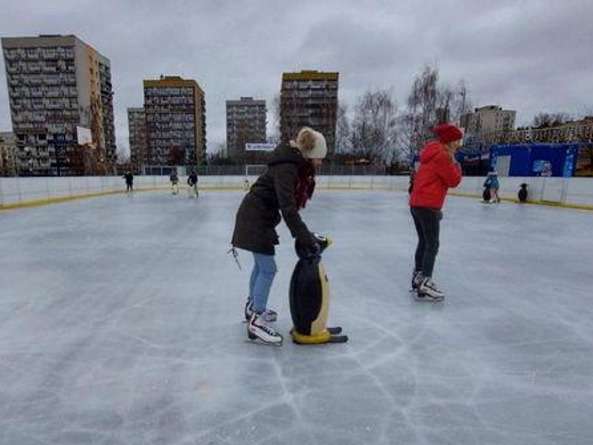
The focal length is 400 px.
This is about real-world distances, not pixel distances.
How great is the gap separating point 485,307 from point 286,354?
1.88m

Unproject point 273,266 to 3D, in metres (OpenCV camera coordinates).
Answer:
(-0.15, 0.27, 2.42)

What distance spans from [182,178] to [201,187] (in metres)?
1.78

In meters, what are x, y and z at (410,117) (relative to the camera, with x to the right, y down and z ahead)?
(8.60, -8.05, 32.38)

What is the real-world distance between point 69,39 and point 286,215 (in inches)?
3041

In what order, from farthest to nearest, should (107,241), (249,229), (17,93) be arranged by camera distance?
(17,93)
(107,241)
(249,229)

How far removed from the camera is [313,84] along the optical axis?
78464 millimetres

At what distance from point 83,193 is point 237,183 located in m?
9.32

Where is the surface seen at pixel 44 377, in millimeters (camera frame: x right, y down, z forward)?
(-1342, 828, 1946)

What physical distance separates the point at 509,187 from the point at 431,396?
51.7 feet

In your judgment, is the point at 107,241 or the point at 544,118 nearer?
the point at 107,241

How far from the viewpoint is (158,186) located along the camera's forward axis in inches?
873

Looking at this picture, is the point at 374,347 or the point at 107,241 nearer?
the point at 374,347

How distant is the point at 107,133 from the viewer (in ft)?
230

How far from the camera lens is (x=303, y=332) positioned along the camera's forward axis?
2511 millimetres

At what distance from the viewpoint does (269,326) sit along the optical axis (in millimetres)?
2628

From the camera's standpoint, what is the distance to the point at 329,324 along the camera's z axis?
287 cm

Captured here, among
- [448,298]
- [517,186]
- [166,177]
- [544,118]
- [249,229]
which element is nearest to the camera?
[249,229]

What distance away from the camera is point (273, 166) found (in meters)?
2.25

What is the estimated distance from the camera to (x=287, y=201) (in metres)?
2.18

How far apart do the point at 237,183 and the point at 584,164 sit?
21.4m

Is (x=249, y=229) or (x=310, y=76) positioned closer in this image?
(x=249, y=229)

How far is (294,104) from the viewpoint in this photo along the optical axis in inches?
1608
